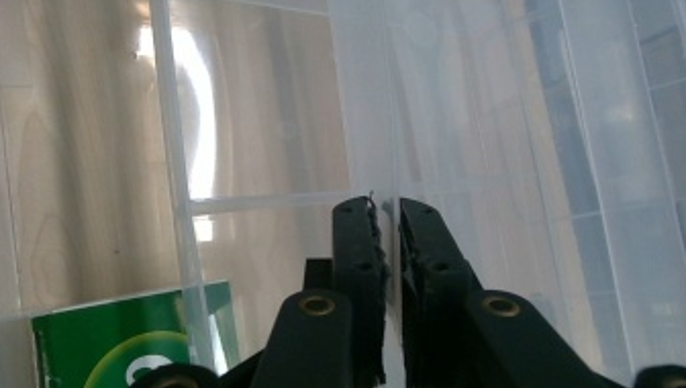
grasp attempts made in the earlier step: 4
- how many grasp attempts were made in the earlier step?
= there were 4 grasp attempts in the earlier step.
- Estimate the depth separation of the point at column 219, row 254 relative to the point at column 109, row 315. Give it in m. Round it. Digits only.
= 0.10
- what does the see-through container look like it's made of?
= it looks like it's made of clear plastic.
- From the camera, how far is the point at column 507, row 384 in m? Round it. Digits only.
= 0.06
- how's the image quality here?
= a bit soft and hazy, with some bright glare
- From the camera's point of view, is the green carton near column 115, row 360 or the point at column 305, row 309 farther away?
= green carton near column 115, row 360
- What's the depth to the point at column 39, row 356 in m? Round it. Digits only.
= 0.16
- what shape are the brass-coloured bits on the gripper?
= they're round, like little rings.
